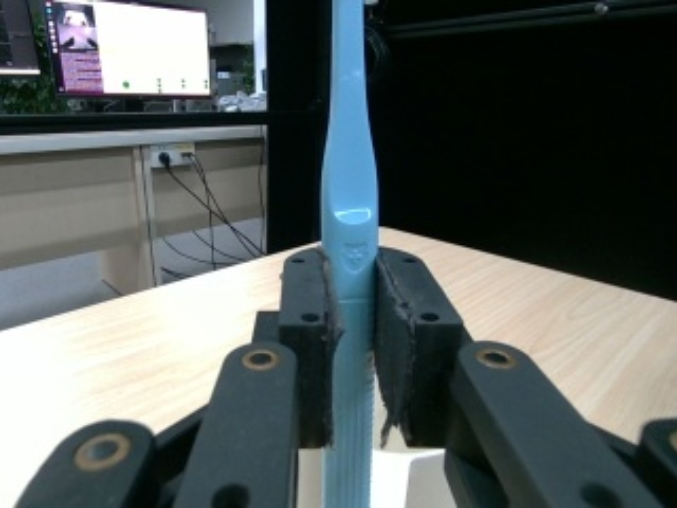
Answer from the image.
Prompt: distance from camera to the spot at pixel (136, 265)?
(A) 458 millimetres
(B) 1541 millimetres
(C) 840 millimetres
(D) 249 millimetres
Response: B

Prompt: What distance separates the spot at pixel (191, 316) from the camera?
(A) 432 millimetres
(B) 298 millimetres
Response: A

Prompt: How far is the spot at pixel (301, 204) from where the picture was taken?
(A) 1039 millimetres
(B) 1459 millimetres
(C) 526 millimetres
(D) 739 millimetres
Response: B

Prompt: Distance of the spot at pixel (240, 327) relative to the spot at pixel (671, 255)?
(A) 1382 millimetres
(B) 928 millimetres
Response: B

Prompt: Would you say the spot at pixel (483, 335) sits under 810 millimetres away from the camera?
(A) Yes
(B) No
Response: A

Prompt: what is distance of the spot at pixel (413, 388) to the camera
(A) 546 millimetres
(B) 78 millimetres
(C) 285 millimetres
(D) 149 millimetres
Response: B

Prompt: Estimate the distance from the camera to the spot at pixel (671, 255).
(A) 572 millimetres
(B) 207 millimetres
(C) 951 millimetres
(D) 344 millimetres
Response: C

